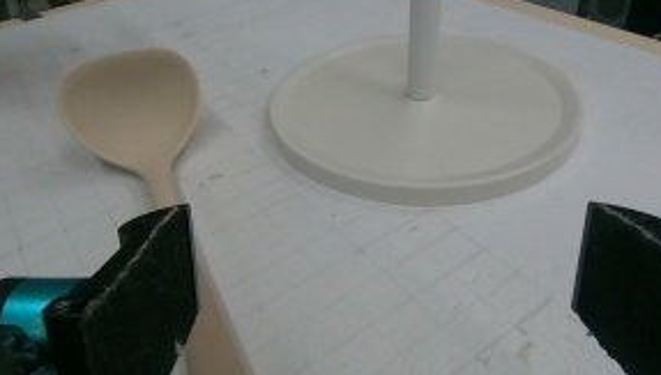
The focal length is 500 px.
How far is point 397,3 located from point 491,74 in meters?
0.203

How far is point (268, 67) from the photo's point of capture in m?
0.425

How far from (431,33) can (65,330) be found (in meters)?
0.295

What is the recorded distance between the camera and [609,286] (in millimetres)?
89

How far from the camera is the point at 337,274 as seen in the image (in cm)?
23.8

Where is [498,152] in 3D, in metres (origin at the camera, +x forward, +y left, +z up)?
(0.286, -0.096, 0.020)

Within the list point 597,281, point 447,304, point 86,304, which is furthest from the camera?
point 447,304

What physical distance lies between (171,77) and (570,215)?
25.4cm

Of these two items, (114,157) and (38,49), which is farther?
(38,49)

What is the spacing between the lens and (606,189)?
27.2cm

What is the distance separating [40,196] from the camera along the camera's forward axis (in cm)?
30.7

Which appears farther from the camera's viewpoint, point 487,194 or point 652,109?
point 652,109

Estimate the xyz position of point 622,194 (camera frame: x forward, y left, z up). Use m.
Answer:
(0.267, -0.157, -0.004)

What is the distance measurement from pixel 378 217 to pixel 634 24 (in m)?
1.771

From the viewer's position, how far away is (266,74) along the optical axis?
0.415 metres

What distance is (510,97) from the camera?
333 millimetres

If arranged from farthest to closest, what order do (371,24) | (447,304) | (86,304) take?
(371,24), (447,304), (86,304)

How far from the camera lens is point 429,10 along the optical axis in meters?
0.307

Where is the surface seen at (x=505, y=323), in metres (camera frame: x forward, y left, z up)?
(0.209, -0.074, -0.058)

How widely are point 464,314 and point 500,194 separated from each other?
85 millimetres

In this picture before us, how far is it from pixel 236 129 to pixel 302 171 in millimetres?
75

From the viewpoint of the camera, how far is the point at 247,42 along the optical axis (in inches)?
18.62

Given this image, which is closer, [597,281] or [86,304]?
[86,304]
